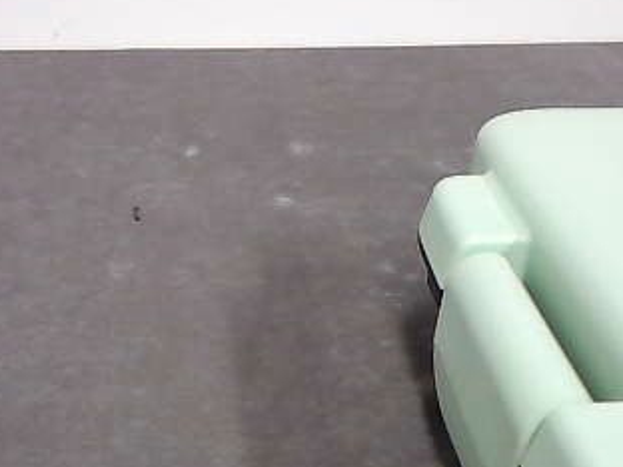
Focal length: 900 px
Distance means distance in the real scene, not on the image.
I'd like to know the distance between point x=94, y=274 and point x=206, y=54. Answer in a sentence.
A string stretched from point x=94, y=274 to point x=206, y=54 would measure 32.4 centimeters.
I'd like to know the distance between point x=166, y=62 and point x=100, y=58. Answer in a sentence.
A string stretched from point x=166, y=62 to point x=100, y=58 would measure 4.9 centimeters.
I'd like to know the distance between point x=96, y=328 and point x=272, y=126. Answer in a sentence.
A string stretched from point x=96, y=328 to point x=272, y=126 would measure 23.3 centimeters.
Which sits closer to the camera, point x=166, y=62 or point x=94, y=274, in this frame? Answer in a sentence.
Of point x=166, y=62 and point x=94, y=274, the camera is closer to point x=94, y=274.
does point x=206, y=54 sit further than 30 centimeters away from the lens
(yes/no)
yes
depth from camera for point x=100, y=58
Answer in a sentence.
Seen from the camera, point x=100, y=58 lies at a depth of 67.0 centimeters.
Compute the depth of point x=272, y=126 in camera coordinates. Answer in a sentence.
The distance between the lens and point x=272, y=126 is 56.1 centimeters.
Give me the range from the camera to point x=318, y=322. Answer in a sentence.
The camera is separated from point x=318, y=322 by 37.2 centimeters.
